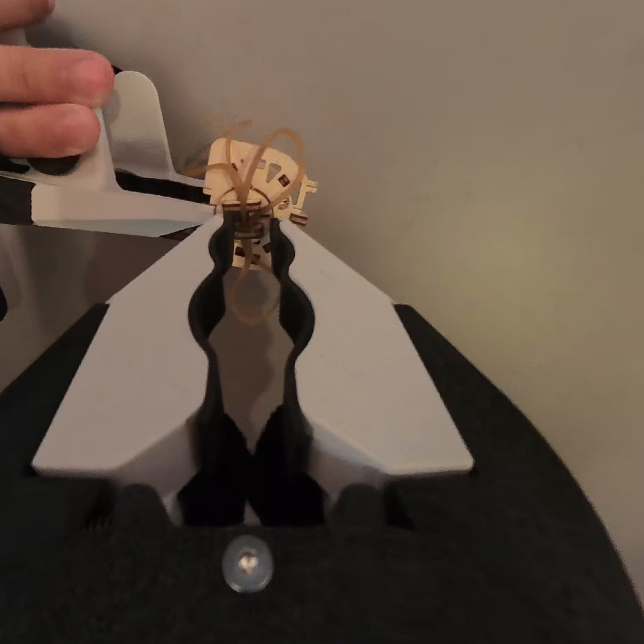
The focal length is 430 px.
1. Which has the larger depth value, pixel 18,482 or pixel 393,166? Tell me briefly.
Pixel 393,166, by depth.
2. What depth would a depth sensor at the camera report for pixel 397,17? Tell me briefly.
Close to 21.9 centimetres.
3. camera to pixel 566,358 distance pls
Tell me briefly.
Depth: 26.3 centimetres.
